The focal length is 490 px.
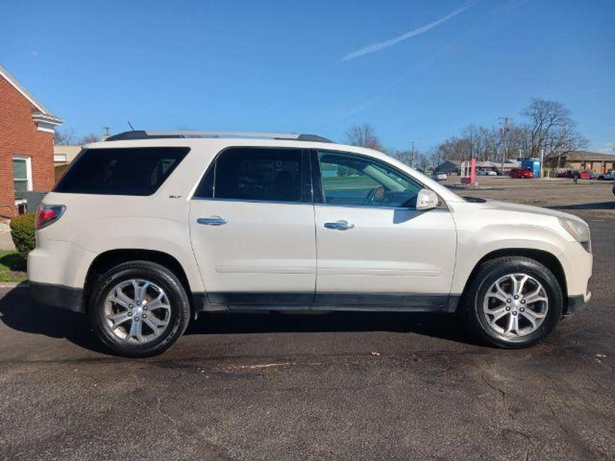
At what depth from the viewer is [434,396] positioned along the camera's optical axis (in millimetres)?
3535

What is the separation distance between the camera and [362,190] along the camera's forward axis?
4.41 m

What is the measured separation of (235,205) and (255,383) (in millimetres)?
1459

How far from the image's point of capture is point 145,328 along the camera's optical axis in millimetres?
4254

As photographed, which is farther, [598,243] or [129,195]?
[598,243]

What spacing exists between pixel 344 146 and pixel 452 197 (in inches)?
41.9

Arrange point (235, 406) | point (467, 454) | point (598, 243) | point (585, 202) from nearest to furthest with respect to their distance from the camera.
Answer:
point (467, 454)
point (235, 406)
point (598, 243)
point (585, 202)

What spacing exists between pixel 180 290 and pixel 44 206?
1398 millimetres

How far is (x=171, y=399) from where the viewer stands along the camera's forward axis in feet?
11.4

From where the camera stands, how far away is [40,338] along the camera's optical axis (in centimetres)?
470

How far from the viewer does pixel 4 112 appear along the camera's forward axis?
1443cm

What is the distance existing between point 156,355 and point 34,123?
1465 centimetres

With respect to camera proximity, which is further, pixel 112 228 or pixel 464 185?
pixel 464 185

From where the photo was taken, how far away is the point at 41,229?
4.24 metres

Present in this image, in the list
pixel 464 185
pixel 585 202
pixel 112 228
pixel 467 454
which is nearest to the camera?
pixel 467 454

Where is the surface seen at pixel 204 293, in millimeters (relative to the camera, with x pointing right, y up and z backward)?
(-888, -544, -4250)

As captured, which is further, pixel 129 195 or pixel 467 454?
pixel 129 195

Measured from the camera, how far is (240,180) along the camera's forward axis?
430cm

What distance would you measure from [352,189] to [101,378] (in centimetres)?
259

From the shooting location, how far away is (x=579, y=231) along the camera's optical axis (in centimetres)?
444

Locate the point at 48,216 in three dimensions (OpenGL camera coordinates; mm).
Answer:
(-2228, 119, -4230)

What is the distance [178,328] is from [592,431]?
3130 mm

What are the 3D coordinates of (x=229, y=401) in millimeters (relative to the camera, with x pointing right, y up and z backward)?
(-546, -1204, -3463)
